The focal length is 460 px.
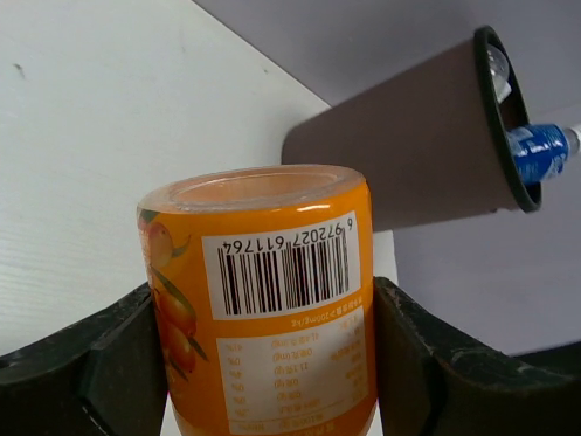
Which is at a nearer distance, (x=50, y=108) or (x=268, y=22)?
(x=50, y=108)

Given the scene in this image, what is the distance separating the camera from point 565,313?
642mm

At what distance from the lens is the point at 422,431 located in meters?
0.084

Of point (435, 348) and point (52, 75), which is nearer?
point (435, 348)

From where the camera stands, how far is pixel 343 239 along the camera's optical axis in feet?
0.347

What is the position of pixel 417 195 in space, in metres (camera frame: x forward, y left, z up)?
(0.464, -0.129, 0.022)

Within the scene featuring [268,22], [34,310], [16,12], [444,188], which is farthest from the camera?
[268,22]

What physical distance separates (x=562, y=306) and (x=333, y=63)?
0.469m

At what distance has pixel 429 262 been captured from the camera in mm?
782

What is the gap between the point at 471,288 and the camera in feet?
2.392

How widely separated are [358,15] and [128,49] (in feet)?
0.861

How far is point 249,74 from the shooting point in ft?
1.764

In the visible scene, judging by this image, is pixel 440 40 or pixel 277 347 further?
pixel 440 40

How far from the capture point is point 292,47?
0.565 metres

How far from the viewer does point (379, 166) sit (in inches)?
18.58

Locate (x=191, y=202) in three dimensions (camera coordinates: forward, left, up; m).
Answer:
(0.113, 0.024, 0.004)

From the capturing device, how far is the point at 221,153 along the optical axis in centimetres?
46.8

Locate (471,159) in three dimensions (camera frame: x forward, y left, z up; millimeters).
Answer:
(417, -165, 53)

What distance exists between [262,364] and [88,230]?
0.893 ft

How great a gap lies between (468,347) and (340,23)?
0.513 metres

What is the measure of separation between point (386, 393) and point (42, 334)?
0.840 feet

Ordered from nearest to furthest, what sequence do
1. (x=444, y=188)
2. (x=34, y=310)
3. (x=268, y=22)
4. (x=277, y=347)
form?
(x=277, y=347)
(x=34, y=310)
(x=444, y=188)
(x=268, y=22)

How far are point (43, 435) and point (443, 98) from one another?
1.406ft
